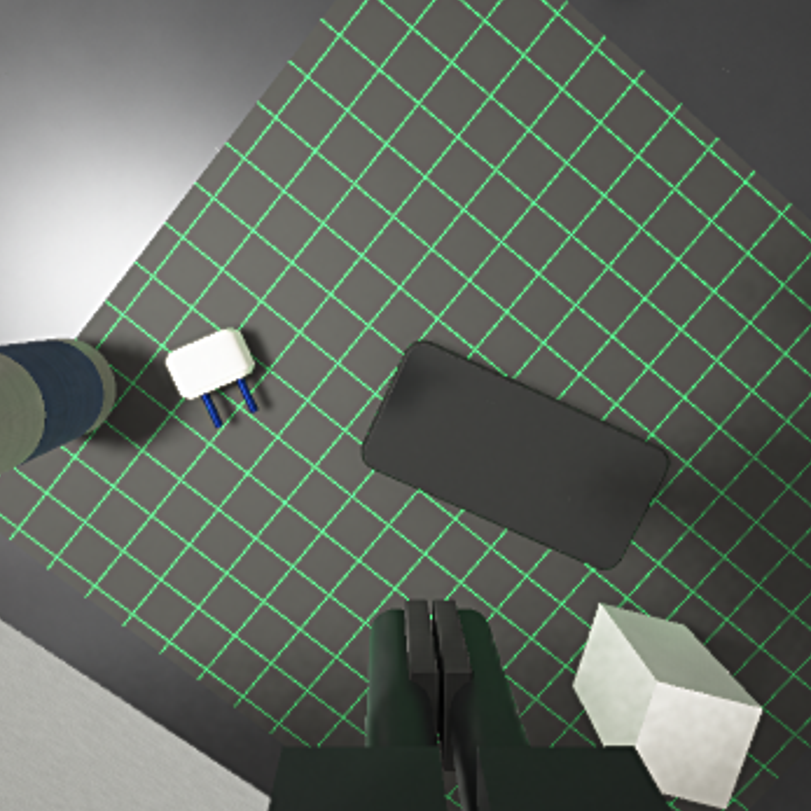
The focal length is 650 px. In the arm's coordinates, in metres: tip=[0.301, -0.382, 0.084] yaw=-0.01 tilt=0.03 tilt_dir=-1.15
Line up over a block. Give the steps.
Block: pixel (667, 704)
Where the gripper would land: (400, 452)
Gap right in the image ≈ 0.111 m
Gap up in the image ≈ -0.095 m
Image right, in the arm's axes = (cos(yaw), sin(yaw)) = (cos(-0.01), sin(-0.01)) = (1.000, -0.010)
Image up, in the arm's axes = (-sin(yaw), cos(yaw)) = (0.010, 1.000)
Move = gap right × image right + gap up × image up = 0.111 × (1.000, -0.010) + (-0.095) × (0.010, 1.000) = (0.110, -0.096) m
New position = tip + move = (0.301, -0.382) + (0.110, -0.096) = (0.411, -0.478) m
Length of the move = √(0.110² + (-0.096)²) = 0.146 m
Lined up before moving (within 0.02 m)? 0.146 ≥ 0.02, so no
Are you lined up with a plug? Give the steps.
Plug: pixel (213, 368)
Where the gripper would land: (400, 452)
Gap right in the image ≈ -0.088 m
Gap up in the image ≈ 0.044 m
Image right, in the arm's axes = (cos(yaw), sin(yaw)) = (cos(-0.01), sin(-0.01)) = (1.000, -0.010)
Image up, in the arm's axes = (-sin(yaw), cos(yaw)) = (0.010, 1.000)
Move = gap right × image right + gap up × image up = -0.088 × (1.000, -0.010) + 0.044 × (0.010, 1.000) = (-0.088, 0.045) m
New position = tip + move = (0.301, -0.382) + (-0.088, 0.045) = (0.213, -0.337) m
Length of the move = √((-0.088)² + 0.045²) = 0.099 m
Lined up (within 0.02 m)? 0.099 ≥ 0.02, so no
